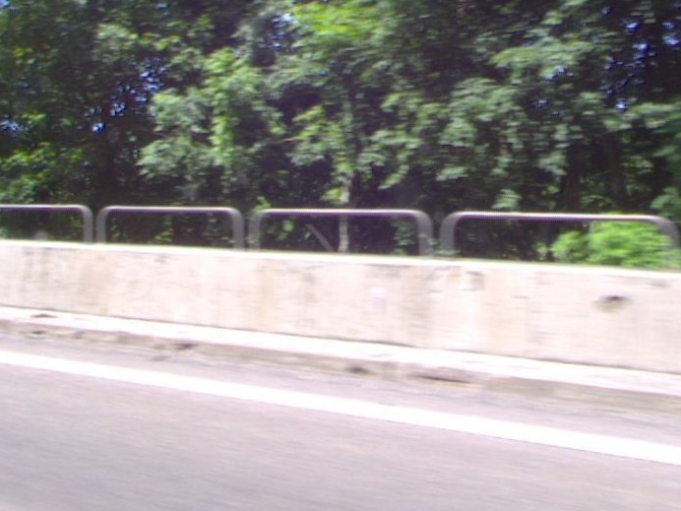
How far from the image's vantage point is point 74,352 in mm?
8747

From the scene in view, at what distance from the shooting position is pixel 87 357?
855 centimetres

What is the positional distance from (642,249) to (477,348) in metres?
4.74

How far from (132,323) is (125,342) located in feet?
1.91

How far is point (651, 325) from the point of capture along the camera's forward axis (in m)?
7.14

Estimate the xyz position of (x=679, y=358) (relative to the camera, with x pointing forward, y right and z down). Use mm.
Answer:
(7031, 2437, 708)

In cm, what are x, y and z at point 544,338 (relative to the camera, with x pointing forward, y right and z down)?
(758, 158, 61)

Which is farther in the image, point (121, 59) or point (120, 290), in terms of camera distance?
point (121, 59)

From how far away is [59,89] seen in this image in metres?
18.4

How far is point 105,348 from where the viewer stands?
8979mm

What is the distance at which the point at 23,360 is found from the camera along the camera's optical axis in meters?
8.42

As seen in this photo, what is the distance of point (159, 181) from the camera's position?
19000mm

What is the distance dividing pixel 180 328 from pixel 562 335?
146 inches

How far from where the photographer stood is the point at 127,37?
16.7 metres

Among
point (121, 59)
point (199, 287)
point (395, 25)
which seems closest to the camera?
point (199, 287)

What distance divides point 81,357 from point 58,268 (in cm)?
227

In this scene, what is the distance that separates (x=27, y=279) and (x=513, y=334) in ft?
18.8

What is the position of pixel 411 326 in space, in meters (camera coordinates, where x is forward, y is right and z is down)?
(8.20, 0.60, 0.57)

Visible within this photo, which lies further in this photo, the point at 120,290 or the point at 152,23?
the point at 152,23

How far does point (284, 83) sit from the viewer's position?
1633 cm

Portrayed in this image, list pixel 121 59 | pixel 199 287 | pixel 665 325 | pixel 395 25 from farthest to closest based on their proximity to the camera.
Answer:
1. pixel 121 59
2. pixel 395 25
3. pixel 199 287
4. pixel 665 325

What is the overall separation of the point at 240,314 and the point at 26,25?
9.28m

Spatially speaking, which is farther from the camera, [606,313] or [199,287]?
[199,287]
